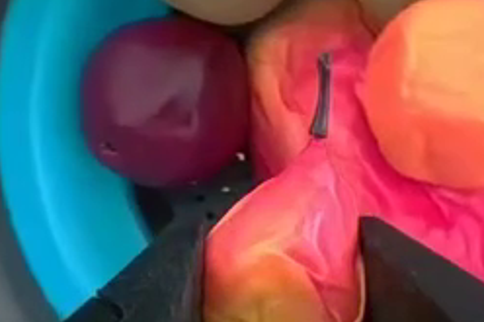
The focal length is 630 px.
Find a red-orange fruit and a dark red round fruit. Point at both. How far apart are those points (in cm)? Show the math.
Red-orange fruit: at (282, 278), depth ≈ 8.8 cm
Dark red round fruit: at (162, 102), depth ≈ 15.7 cm
Difference across the image ≈ 3.6 cm
Depth difference = 15.7 - 8.8 = 6.9 cm
Straight-line distance = √(difference across the image² + depth difference²) = √(3.6² + 6.9²) = 7.8 cm
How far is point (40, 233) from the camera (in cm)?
15.2
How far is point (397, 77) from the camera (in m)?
0.125
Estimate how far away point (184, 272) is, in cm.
8.1
